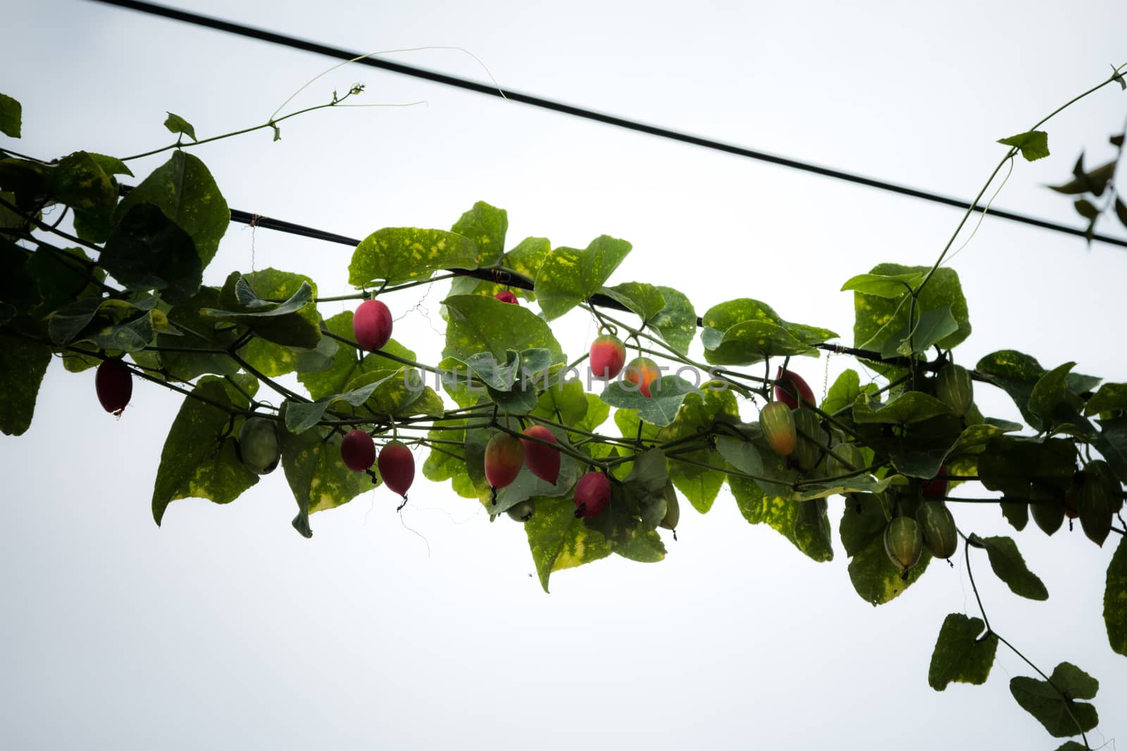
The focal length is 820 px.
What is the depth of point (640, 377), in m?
0.53
